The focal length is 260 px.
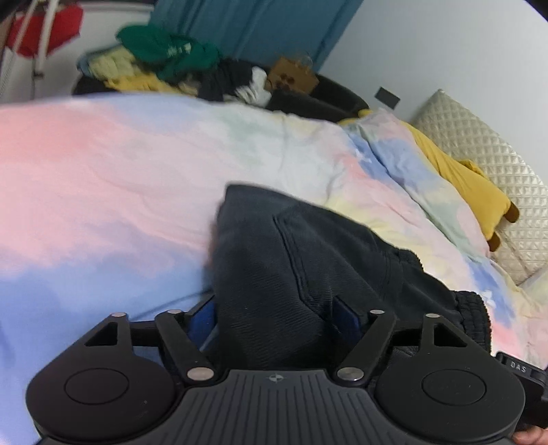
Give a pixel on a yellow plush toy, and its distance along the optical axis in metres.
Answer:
[473, 192], 0.788 metres

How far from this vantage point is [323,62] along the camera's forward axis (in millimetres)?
1699

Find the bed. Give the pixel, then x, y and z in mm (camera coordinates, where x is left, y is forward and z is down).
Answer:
(103, 171), at (233, 281, -90)

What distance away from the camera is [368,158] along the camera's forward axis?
31.20 inches

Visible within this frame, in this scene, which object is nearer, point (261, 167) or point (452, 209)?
point (261, 167)

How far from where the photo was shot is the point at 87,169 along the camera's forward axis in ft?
0.883

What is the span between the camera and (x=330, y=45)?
1573mm

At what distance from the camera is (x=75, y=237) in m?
0.206

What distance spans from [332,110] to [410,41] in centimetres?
81.7

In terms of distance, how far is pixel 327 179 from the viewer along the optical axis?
557 millimetres

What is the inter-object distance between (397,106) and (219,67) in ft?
3.522

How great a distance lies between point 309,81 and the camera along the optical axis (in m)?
1.446

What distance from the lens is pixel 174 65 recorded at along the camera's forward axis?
950 millimetres

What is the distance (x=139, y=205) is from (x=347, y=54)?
1.939 metres

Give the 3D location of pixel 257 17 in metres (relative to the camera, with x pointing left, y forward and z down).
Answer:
(0.123, 1.196, -1.424)

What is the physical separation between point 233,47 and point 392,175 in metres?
1.353

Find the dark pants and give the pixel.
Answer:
(295,274)

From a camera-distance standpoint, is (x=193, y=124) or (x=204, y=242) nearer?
(x=204, y=242)

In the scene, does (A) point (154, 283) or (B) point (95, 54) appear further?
(B) point (95, 54)

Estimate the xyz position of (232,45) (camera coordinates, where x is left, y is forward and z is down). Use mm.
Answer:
(286, 1311, -1258)
